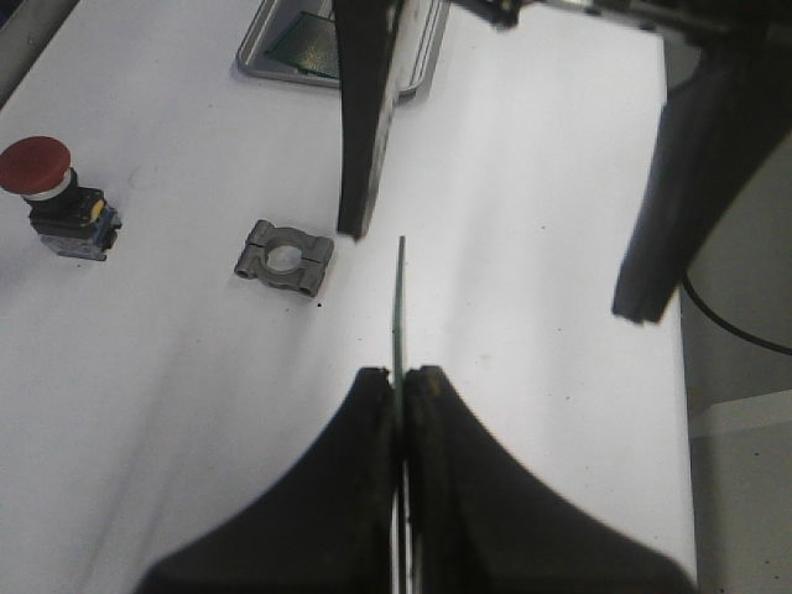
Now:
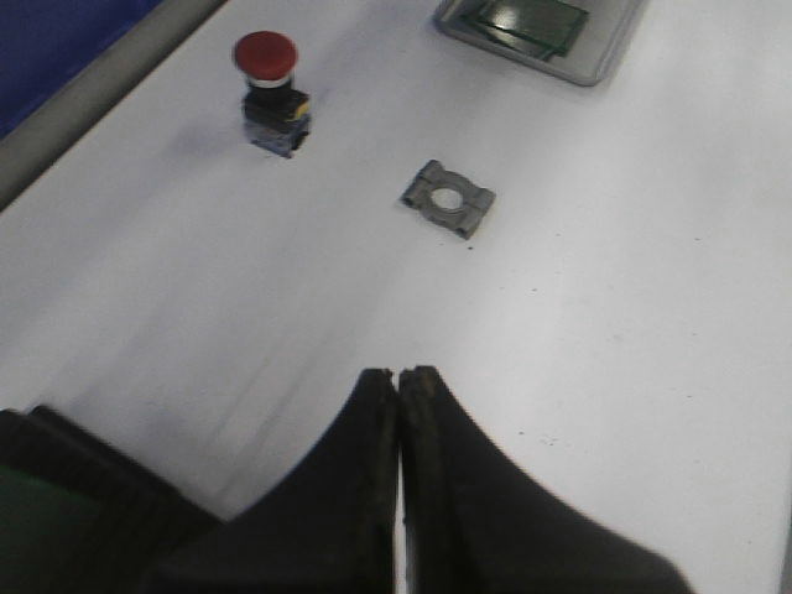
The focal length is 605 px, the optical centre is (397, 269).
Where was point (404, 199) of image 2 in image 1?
[237, 273]
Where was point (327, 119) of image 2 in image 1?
[138, 204]
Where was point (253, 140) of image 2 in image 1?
[58, 252]
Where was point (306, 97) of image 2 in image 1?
[99, 192]
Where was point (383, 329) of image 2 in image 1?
[241, 424]
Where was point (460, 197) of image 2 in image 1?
[299, 251]
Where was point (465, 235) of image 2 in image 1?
[311, 293]
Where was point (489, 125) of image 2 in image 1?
[315, 164]
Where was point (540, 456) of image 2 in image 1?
hidden
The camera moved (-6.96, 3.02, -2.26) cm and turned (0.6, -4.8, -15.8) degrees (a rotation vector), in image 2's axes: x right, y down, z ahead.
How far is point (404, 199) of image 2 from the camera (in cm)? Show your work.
In image 1: (237, 273)
Lens distortion: small
With the camera's turn undone = (237, 273) rotated by (-0.6, 4.8, 15.8) degrees = (294, 243)
Disparity in x = 294 - 404 = -110 px
Pixels from centre = 294 - 397 = -103 px
Depth = (focal length * move right - pixels from centre * move ahead) / disparity = (605 * (-6.96) - (-103) * (-2.26)) / (-110) = (-4210.8 - 232.78) / (-110) = -4443.58 / (-110) = 40.4 cm
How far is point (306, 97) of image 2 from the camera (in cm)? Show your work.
In image 1: (99, 192)
Lens distortion: small
With the camera's turn undone = (99, 192) rotated by (-0.6, 4.8, 15.8) degrees = (189, 132)
Disparity in x = 189 - 306 = -117 px
Pixels from centre = 189 - 397 = -208 px
Depth = (focal length * move right - pixels from centre * move ahead) / disparity = (605 * (-6.96) - (-208) * (-2.26)) / (-117) = (-4210.8 - 470.08) / (-117) = -4680.88 / (-117) = 40.0 cm
